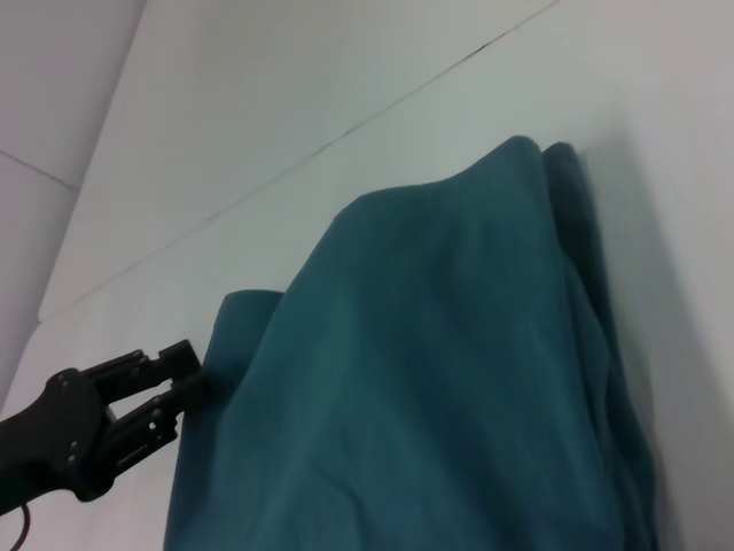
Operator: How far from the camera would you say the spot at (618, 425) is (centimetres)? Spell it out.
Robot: Twenty-three centimetres
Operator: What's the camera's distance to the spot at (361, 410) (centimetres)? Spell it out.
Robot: Twenty-six centimetres
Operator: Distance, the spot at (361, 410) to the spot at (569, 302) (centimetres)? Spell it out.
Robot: Eight centimetres
